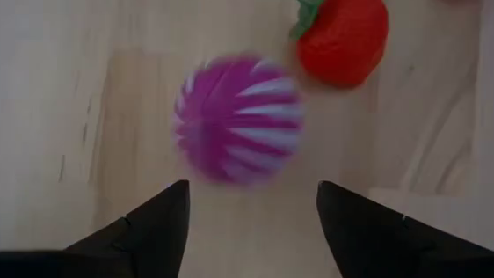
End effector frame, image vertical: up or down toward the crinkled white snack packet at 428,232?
Not in the image
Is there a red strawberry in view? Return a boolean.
True
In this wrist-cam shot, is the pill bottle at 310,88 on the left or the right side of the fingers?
No pill bottle in view
